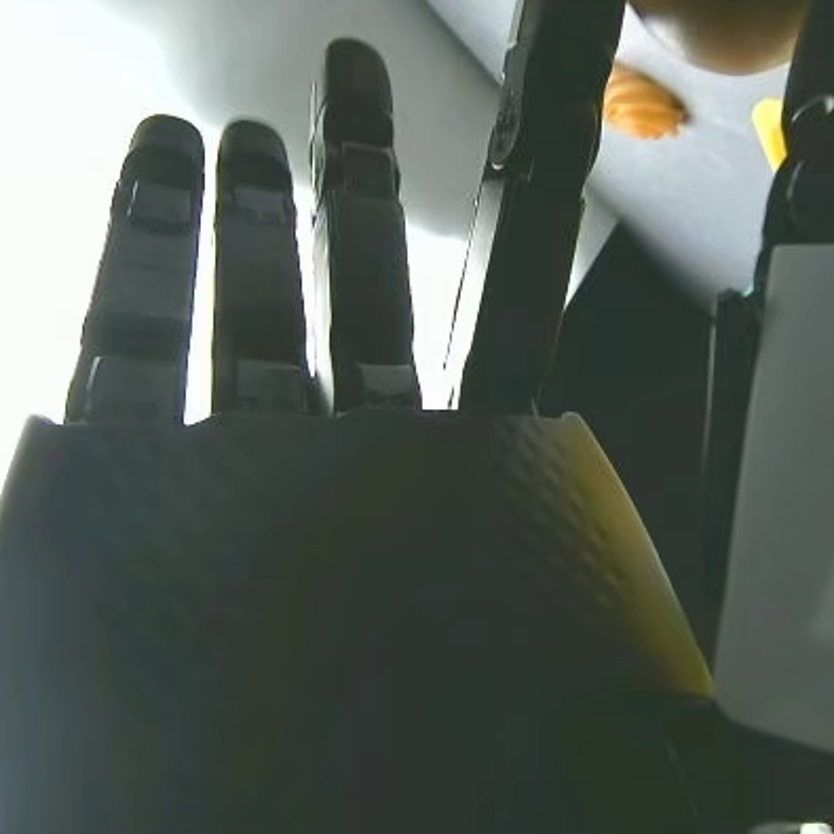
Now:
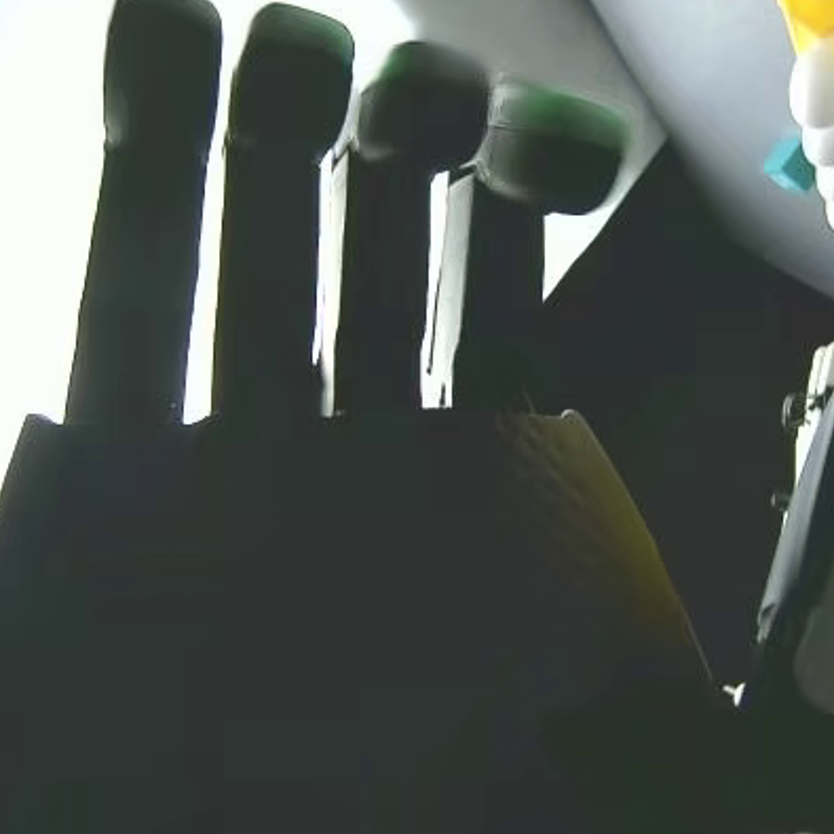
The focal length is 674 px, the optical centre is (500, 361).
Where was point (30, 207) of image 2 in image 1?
out of view
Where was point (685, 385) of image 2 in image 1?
[661, 482]
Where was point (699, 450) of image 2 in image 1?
[683, 556]
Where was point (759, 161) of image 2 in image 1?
[736, 269]
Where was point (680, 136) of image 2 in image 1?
[638, 226]
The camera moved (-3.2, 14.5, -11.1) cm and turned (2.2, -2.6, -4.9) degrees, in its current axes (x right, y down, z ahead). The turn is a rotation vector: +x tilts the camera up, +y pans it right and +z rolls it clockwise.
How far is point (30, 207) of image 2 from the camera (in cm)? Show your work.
Same point in image 1: out of view, so can't triangulate
Depth ≈ 40.6 cm
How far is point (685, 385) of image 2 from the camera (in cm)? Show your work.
Same point in image 1: (661, 482)
Lens distortion: small
With the camera's turn undone = (661, 482) rotated by (-2.2, 2.6, 4.9) degrees = (683, 525)
Shift in y = 525 − 385 = 140 px
Pixels from centre = 525 − 361 = 164 px
Depth = (focal length × move down − pixels from centre × move ahead) / shift = (674 × 14.5 − 164 × (-11.1)) / 140 = (9773 − (-1820.4)) / 140 = 11593.4 / 140 = 82.8 cm
